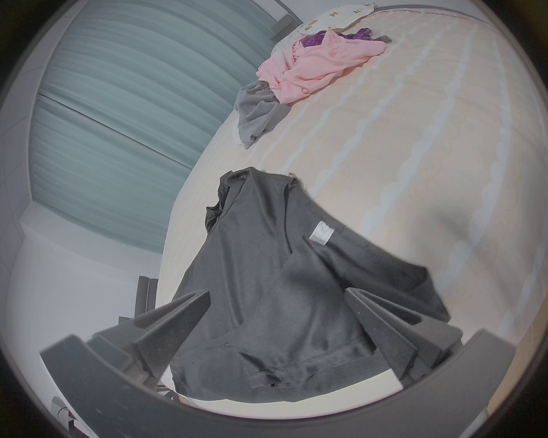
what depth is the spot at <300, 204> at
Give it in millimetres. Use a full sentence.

The camera is separated from the spot at <300, 204> by 178 mm.

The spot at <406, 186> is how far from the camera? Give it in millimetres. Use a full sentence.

Relative to the camera, the spot at <406, 186> sits at a depth of 101 mm.

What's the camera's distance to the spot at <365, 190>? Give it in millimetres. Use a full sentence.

Seen from the camera, the spot at <365, 190> lies at a depth of 130 mm.

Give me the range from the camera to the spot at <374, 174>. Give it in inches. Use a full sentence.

The z-distance from the camera to the spot at <374, 174> is 5.0 in.

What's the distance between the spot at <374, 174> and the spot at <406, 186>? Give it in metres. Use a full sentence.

The actual distance between the spot at <374, 174> and the spot at <406, 186> is close to 0.035 m.

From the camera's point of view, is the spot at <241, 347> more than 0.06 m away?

Yes

